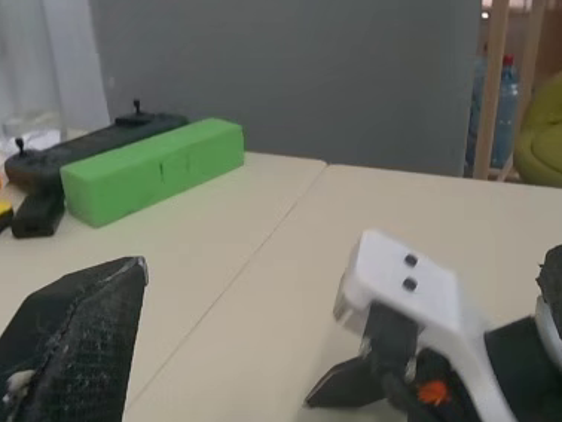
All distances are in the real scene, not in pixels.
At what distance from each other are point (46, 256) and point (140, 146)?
0.155m

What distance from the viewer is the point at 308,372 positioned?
36.6 centimetres

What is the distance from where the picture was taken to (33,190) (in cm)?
61.9

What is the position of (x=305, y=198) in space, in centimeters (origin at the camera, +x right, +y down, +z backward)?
(2.6, -1.3, -61.2)

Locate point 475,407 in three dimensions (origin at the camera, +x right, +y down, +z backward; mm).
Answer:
(76, 78, -228)

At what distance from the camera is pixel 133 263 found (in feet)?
0.327

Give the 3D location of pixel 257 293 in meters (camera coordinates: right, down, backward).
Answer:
(-0.017, 0.063, -0.454)

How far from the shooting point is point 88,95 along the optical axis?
92.5 centimetres

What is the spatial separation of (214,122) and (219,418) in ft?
1.397

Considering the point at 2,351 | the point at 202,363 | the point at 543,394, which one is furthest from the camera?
the point at 202,363

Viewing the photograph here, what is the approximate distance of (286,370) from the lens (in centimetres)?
36.9

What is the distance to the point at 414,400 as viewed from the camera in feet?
0.687

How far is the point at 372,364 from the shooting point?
0.686 ft

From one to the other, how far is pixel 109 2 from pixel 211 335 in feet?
2.134

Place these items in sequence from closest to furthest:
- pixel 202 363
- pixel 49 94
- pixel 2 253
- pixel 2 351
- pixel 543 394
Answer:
pixel 2 351
pixel 543 394
pixel 202 363
pixel 2 253
pixel 49 94

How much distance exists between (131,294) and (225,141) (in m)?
0.587

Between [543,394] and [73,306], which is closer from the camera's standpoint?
[73,306]

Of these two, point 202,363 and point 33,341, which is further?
point 202,363

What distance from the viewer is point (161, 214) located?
590mm

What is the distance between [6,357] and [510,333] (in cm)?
21.8

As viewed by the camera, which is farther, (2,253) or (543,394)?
(2,253)

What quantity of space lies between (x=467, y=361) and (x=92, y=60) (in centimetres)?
83.8

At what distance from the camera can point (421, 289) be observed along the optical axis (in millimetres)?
231
